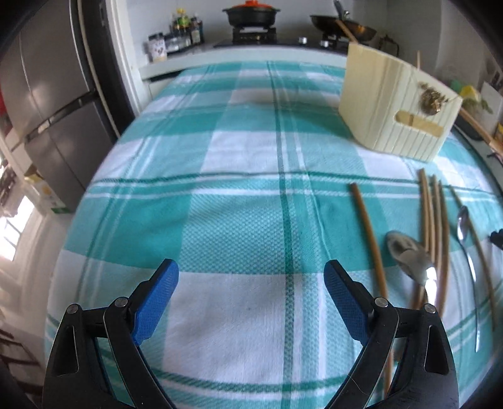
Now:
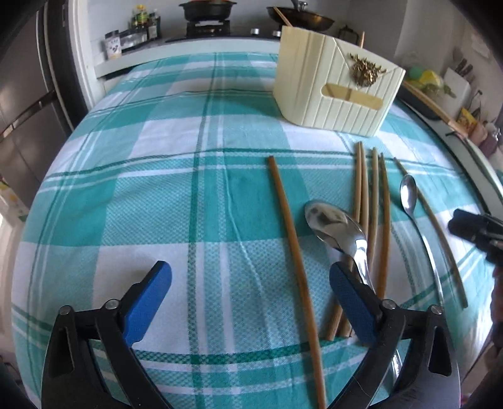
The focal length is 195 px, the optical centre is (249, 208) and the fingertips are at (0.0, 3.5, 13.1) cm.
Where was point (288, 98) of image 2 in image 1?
[360, 121]
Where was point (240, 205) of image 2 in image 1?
[332, 234]
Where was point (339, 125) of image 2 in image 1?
[405, 151]
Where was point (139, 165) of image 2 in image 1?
[218, 182]
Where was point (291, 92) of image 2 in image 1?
[365, 116]
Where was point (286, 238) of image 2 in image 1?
[373, 270]
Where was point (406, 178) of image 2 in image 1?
[462, 209]
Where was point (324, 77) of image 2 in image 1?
[398, 104]
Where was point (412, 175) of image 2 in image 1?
[465, 204]
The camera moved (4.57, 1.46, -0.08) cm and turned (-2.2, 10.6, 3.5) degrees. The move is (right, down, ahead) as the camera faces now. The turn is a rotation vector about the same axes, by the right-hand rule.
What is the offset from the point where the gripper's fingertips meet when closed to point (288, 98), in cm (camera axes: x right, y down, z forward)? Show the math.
Same point in image 1: (360, 121)
Lens distortion: too large to triangulate
Estimated depth: about 21.4 cm
Right of the camera: about 4.8 cm
Down from the camera: about -13.8 cm
From the fingertips = (right, down, depth) - fingertips = (4.8, -13.8, 21.4) - (0.0, 3.5, 13.1) = (4.8, -17.3, 8.3) cm
Would closing now pinch that exact spot? no
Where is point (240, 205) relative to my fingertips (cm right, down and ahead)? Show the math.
Same point in image 1: (332, 234)
Lens distortion: too large to triangulate
Estimated depth: about 15.0 cm
Right of the camera = (x - centre x) * depth / focal length = (240 - 249) * 15.0 / 195 = -0.7 cm
Down from the camera = (y - centre y) * depth / focal length = (205 - 208) * 15.0 / 195 = -0.2 cm
From the fingertips = (right, down, depth) - fingertips = (-0.7, -0.2, 15.0) - (0.0, 3.5, 13.1) = (-0.7, -3.7, 1.9) cm
Would closing now pinch that exact spot? no
